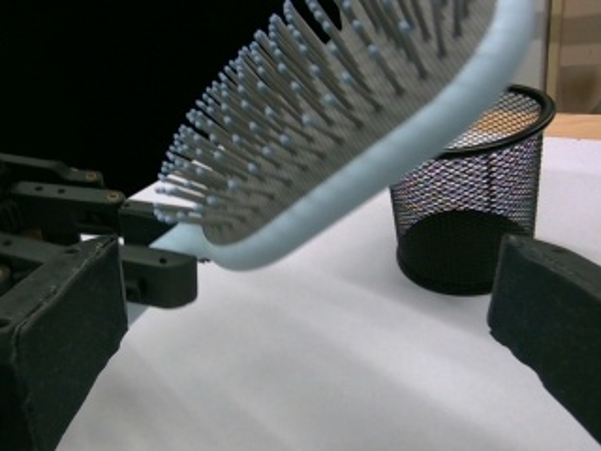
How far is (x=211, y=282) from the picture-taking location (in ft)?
1.050

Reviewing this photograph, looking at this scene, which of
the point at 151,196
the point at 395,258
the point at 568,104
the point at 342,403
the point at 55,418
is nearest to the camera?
the point at 55,418

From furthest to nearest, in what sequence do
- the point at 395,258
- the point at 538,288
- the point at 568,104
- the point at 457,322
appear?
the point at 568,104
the point at 395,258
the point at 457,322
the point at 538,288

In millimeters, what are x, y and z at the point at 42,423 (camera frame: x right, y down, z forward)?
(-40, 31, 60)

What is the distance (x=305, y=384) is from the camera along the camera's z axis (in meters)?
0.224

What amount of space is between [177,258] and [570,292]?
117 millimetres

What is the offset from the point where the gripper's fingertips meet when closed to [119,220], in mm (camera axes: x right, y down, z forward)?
(-81, -8, 64)

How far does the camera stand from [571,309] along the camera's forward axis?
0.255 ft

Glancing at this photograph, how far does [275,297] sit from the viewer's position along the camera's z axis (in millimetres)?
288

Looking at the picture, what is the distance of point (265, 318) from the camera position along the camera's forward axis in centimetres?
27.3

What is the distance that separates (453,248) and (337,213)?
141mm

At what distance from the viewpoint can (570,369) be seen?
79 mm

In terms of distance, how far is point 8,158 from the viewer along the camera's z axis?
181mm

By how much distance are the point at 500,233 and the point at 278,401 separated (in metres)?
0.149

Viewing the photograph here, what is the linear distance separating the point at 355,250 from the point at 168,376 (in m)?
0.157

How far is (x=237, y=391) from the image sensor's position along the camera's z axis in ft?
0.753

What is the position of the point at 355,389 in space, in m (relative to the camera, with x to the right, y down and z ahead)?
(0.028, 0.085, 0.215)

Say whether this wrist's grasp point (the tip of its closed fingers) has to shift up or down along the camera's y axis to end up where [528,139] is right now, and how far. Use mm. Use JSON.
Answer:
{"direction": "up", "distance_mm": 46}

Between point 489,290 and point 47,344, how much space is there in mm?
239

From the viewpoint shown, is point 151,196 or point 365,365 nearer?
point 365,365

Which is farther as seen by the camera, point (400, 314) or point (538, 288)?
point (400, 314)

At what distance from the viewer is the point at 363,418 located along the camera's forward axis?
0.201 m

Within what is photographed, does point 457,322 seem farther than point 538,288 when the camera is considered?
Yes

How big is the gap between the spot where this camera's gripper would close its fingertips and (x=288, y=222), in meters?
0.011

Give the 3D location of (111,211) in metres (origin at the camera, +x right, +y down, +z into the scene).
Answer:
(-0.084, -0.006, 0.175)

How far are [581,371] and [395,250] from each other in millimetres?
223

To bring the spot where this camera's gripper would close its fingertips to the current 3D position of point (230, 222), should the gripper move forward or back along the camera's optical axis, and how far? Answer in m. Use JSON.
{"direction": "forward", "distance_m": 0.022}
